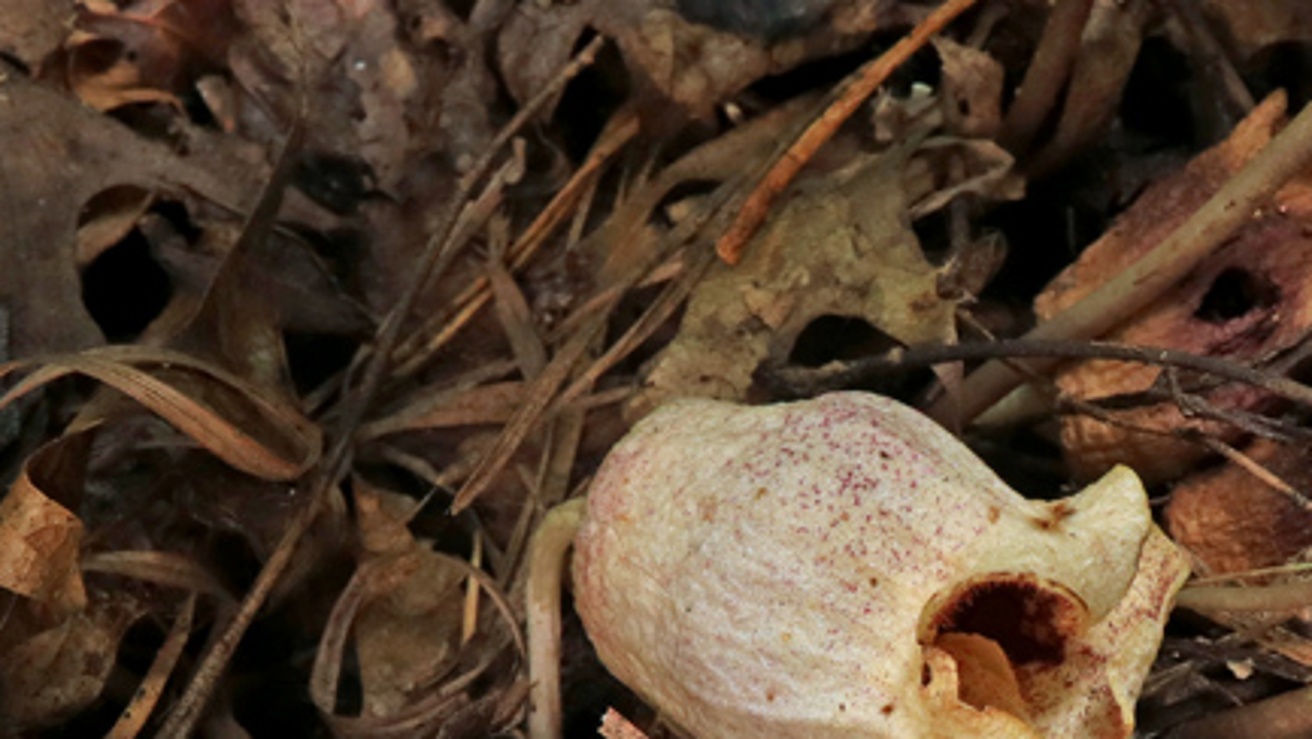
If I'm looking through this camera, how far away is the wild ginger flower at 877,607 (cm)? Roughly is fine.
About 12 centimeters.
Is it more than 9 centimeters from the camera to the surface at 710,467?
Yes.
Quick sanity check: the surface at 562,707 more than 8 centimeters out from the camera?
Yes.
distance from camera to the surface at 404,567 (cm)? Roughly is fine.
About 15 centimeters.
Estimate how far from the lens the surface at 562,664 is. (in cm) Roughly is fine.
About 14 centimeters.
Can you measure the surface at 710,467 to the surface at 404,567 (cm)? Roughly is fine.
About 3 centimeters.
